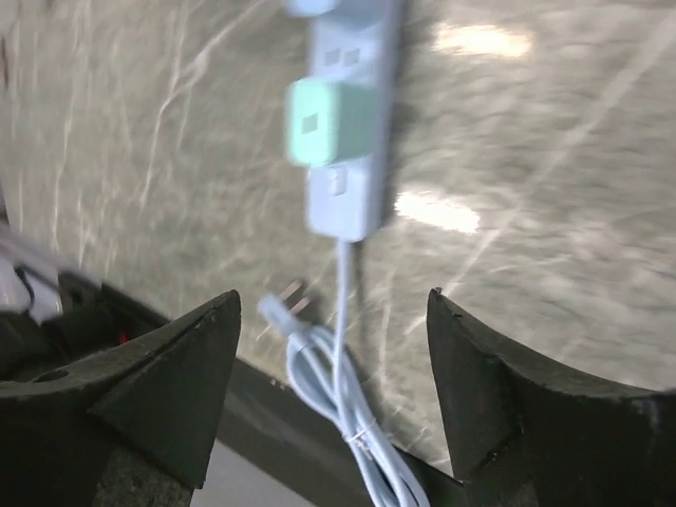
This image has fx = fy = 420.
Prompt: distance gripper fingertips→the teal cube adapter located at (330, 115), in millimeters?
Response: 100 mm

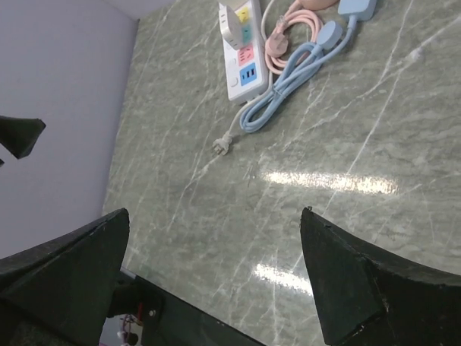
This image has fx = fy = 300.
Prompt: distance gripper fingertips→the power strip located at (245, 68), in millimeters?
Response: 437 mm

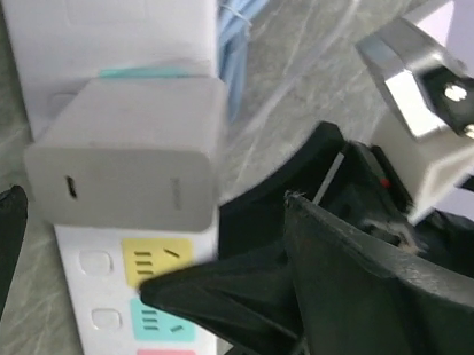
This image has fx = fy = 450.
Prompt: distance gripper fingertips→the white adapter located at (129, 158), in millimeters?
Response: 32 mm

